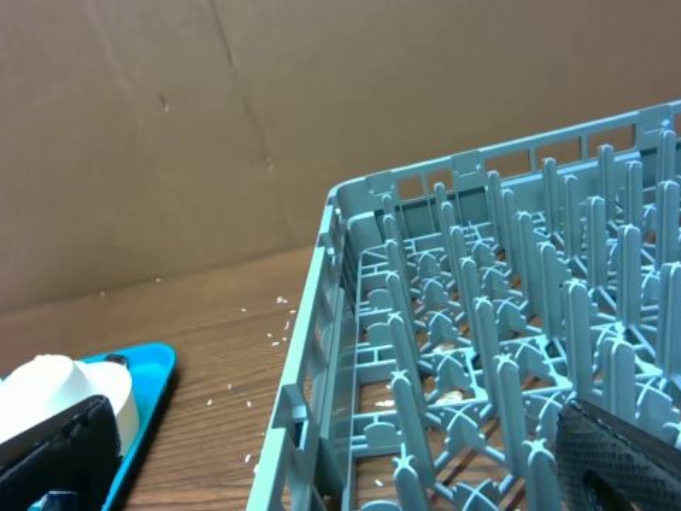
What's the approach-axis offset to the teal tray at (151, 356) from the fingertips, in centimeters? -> 31.2
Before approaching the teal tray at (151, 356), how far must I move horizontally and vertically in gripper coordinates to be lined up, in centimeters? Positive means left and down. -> [19.1, 22.2]
